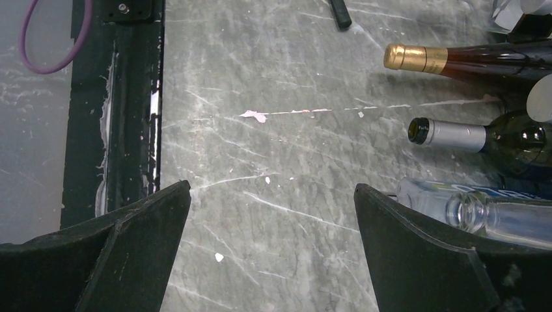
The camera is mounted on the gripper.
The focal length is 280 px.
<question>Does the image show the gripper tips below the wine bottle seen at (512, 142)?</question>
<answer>yes</answer>
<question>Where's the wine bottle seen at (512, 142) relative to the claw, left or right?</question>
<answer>right</answer>
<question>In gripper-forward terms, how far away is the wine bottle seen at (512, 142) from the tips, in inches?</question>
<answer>4.2</answer>
